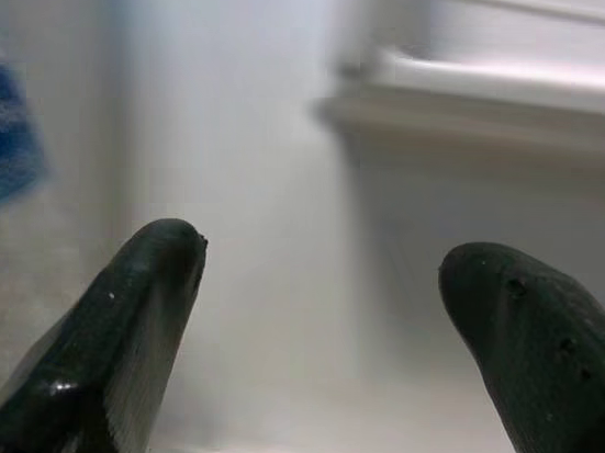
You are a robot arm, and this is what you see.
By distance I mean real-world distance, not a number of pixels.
### Judging from the image, how far is the point at (147,337) from the point at (134,285)?
about 0.008 m

### Judging from the image, how far is the point at (165,346) from the point at (130,269)?
about 0.016 m

### Judging from the image, how far is the point at (522,342) from the point at (100,332)?
about 0.066 m

### Quick one: depth of the point at (522,342)?
about 0.075 m

### What distance is the point at (130,269) from the camera at?
about 0.072 m

### Quick one: depth of the point at (134,285)?
about 0.068 m

### How much distance separates the camera from the point at (105,327)?
about 0.061 m

